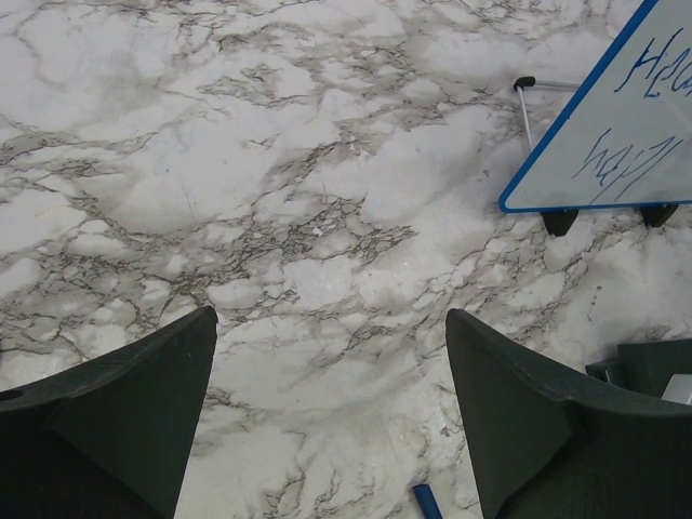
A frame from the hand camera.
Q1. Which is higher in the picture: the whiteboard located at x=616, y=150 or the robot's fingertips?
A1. the whiteboard located at x=616, y=150

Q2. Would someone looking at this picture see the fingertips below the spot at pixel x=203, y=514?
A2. no

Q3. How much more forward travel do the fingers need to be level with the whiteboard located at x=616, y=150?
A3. approx. 22.0 cm

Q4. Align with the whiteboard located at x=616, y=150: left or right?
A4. right

